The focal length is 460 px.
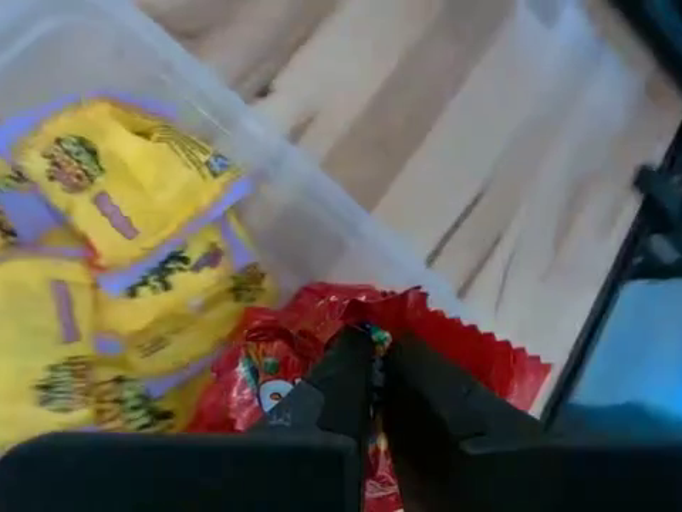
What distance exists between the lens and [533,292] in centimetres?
37.5

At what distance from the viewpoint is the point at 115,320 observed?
0.207 metres

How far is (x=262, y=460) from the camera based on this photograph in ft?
0.117

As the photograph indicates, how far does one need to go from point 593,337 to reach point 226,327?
0.314 meters

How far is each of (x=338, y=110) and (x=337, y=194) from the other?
58mm

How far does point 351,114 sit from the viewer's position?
0.315 metres

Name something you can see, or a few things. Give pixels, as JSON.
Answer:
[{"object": "red candy packet", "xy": [301, 319]}]

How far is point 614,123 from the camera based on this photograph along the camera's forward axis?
0.437 m

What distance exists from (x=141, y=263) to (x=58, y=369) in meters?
0.057

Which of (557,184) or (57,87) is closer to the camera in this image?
(57,87)

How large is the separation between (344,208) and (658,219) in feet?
1.032

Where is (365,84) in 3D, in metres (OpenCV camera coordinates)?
(0.017, -0.119, 0.322)

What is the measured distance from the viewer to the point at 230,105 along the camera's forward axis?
0.908 ft

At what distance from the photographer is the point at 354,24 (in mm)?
323

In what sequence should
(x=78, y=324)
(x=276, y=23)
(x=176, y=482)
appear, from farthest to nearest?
(x=276, y=23)
(x=78, y=324)
(x=176, y=482)

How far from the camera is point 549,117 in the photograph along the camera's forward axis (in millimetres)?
401

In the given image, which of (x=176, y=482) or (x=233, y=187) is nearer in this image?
(x=176, y=482)

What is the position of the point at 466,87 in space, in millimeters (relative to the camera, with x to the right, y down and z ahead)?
(98, -132, 365)
